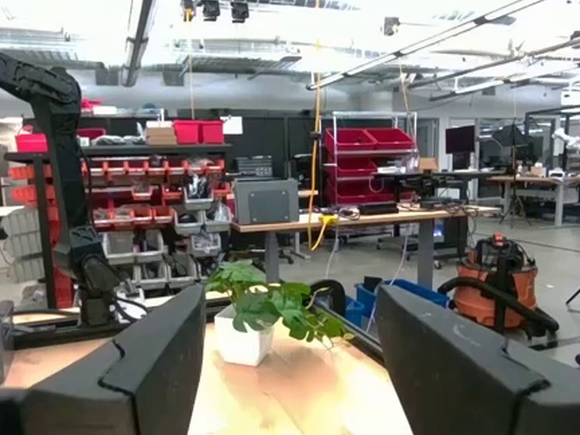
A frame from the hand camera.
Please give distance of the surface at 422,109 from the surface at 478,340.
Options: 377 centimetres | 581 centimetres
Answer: 581 centimetres
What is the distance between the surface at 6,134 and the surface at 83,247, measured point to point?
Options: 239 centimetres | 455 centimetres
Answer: 455 centimetres
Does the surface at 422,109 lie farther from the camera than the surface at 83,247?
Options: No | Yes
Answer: Yes
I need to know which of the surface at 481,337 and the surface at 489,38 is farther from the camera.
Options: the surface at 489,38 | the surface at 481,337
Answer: the surface at 489,38
